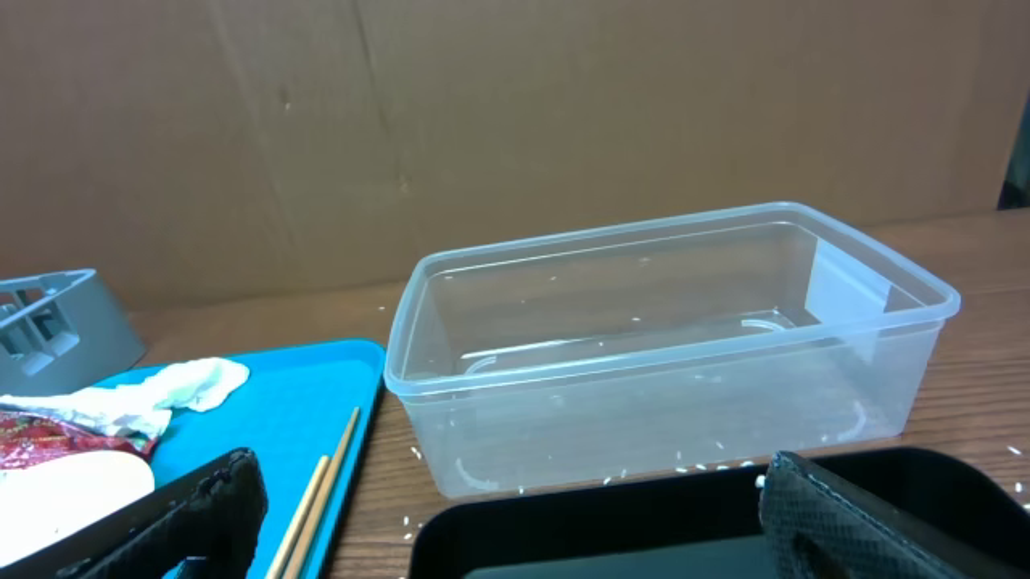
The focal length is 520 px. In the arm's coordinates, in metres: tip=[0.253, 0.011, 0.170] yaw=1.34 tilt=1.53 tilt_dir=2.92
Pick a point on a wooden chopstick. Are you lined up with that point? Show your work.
Wooden chopstick: at (327, 484)
Going straight down, the gripper lands: below the image
Error right in the image ≈ -0.150 m
Error up in the image ≈ 0.178 m
Image right, in the arm's axes = (cos(yaw), sin(yaw)) = (cos(1.34), sin(1.34)) = (0.229, 0.973)
Image up, in the arm's axes = (-sin(yaw), cos(yaw)) = (-0.973, 0.229)
Move = error right · image right + error up · image up = -0.150 · (0.229, 0.973) + 0.178 · (-0.973, 0.229) = (-0.208, -0.105) m
New position = tip + move = (0.253, 0.011) + (-0.208, -0.105) = (0.045, -0.094) m
Length of the move = √((-0.208)² + (-0.105)²) = 0.233 m
Lined up (within 0.02 m)? 0.233 ≥ 0.02, so no
